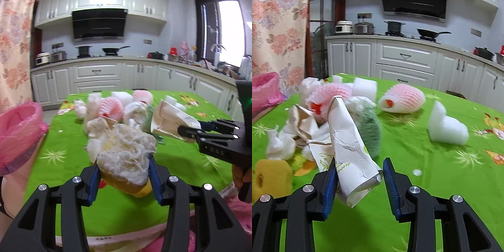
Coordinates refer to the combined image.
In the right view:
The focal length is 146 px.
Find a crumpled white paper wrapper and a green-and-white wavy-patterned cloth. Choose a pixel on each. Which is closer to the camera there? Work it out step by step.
Crumpled white paper wrapper: pixel (350, 149), depth ≈ 11.0 cm
Green-and-white wavy-patterned cloth: pixel (371, 133), depth ≈ 20.1 cm
Comparison: 11.0 < 20.1
Closer: crumpled white paper wrapper
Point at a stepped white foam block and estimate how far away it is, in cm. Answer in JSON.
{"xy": [446, 128], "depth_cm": 22.6}
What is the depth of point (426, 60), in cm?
140.7
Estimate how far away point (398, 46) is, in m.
1.475
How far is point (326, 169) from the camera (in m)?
0.125
